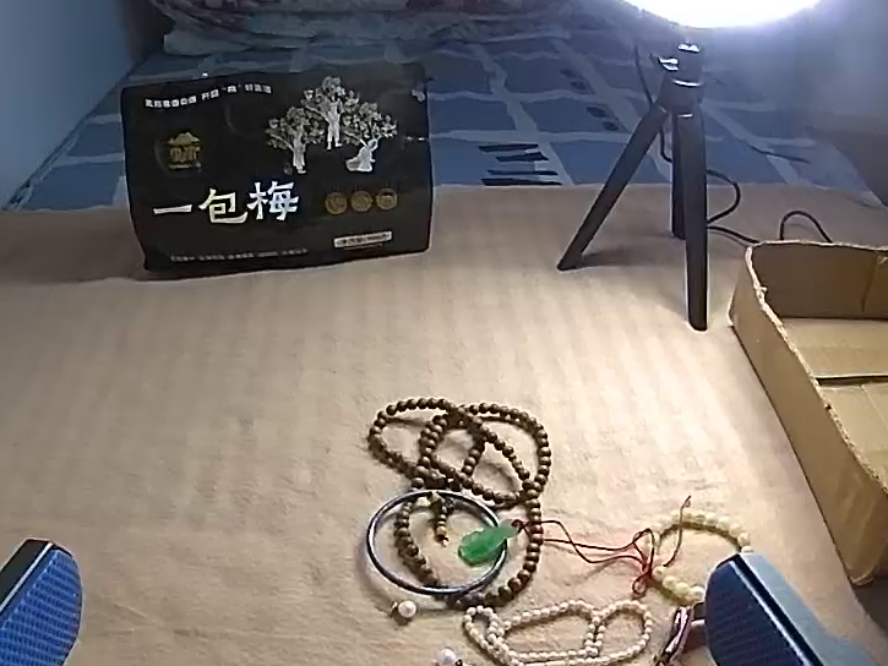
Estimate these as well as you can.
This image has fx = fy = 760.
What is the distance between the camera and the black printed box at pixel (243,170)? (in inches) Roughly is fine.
22 in
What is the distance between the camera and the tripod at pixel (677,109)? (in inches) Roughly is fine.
19 in
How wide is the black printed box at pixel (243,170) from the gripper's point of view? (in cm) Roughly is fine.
15 cm
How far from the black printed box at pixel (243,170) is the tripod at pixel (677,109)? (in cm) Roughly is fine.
32 cm
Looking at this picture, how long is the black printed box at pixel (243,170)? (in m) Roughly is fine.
0.23 m
